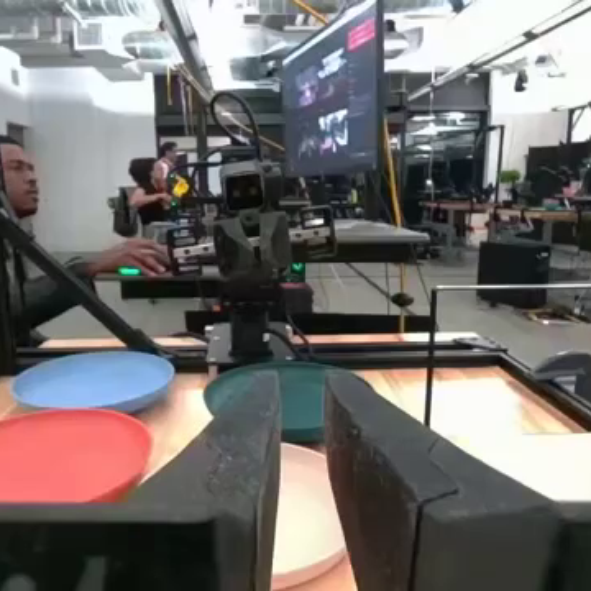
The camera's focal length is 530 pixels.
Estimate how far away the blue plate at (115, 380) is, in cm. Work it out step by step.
True size ≈ 19.6 cm
Edges: (13, 382), (169, 382)
Apparent size = 169 - 13 = 156 px
Distance from the camera = focal length × true size / apparent size = 530 × 19.6 / 156 = 66.6 cm
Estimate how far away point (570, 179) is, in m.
4.579
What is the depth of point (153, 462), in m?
0.527
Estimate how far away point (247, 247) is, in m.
0.550
